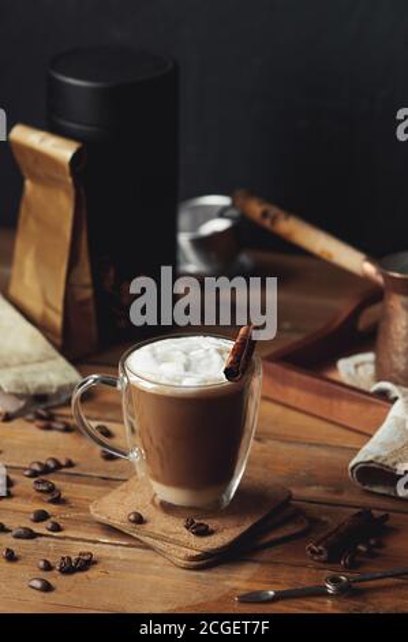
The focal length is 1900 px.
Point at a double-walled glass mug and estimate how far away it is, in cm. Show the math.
Location: (183, 430)
Edge pixels: (77, 387), (247, 456)
Span in pixels = sqrt((247 - 77)^2 + (456 - 387)^2) = 183 px
Physical span ≈ 10.7 cm
Distance = focal length * physical span / span in pixels = 1900 * 10.7 / 183 = 111.1 cm
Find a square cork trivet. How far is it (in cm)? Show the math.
Location: (173, 518)
Edge pixels: (94, 517), (288, 500)
Span in pixels = sqrt((288 - 94)^2 + (517 - 500)^2) = 195 px
Physical span ≈ 11.5 cm
Distance = focal length * physical span / span in pixels = 1900 * 11.5 / 195 = 112.1 cm
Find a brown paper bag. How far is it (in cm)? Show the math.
Location: (52, 242)
Edge pixels: (38, 130), (71, 357)
Span in pixels = sqrt((71 - 38)^2 + (357 - 130)^2) = 229 px
Physical span ≈ 15.9 cm
Distance = focal length * physical span / span in pixels = 1900 * 15.9 / 229 = 131.9 cm
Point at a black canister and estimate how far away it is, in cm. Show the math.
Location: (122, 164)
Edge pixels: (111, 47), (133, 333)
Span in pixels = sqrt((133 - 111)^2 + (333 - 47)^2) = 287 px
Physical span ≈ 19.8 cm
Distance = focal length * physical span / span in pixels = 1900 * 19.8 / 287 = 131.1 cm
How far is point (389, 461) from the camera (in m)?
1.15
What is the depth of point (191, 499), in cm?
112.4
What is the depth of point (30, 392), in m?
1.26
